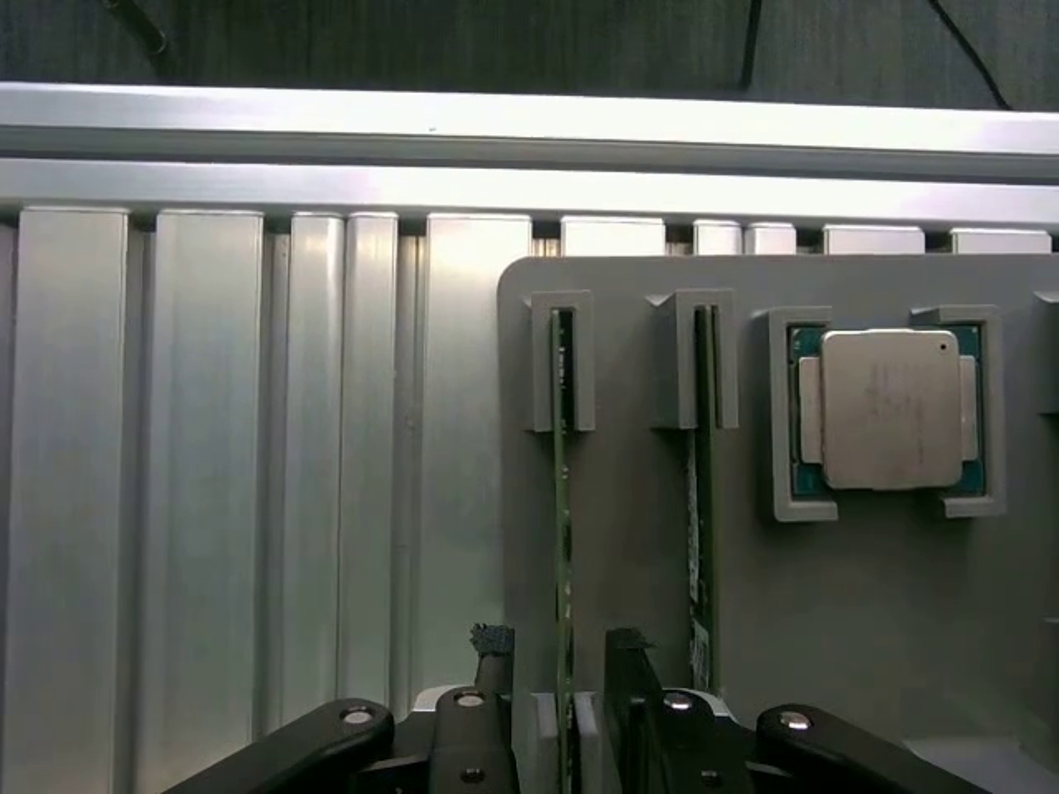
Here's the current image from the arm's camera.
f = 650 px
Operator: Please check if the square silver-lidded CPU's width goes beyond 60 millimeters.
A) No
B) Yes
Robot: A
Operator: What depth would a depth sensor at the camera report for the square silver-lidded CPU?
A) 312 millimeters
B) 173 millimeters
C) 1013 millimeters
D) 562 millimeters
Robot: B
